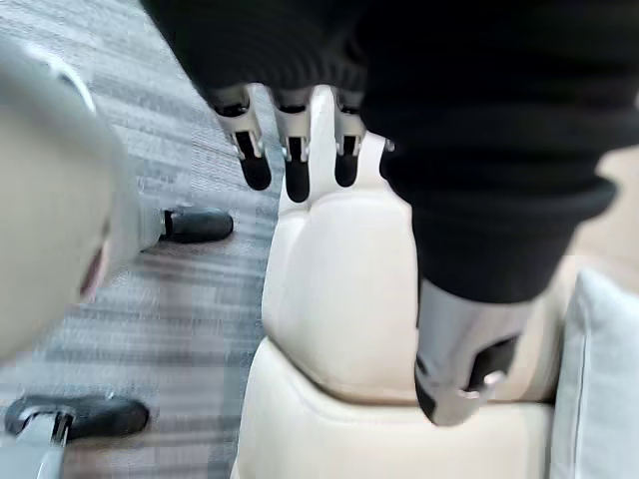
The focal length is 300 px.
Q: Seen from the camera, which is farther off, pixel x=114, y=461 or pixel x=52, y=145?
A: Pixel x=114, y=461
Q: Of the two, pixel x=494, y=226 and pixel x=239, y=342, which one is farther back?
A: Pixel x=239, y=342
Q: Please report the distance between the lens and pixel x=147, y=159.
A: 560 millimeters
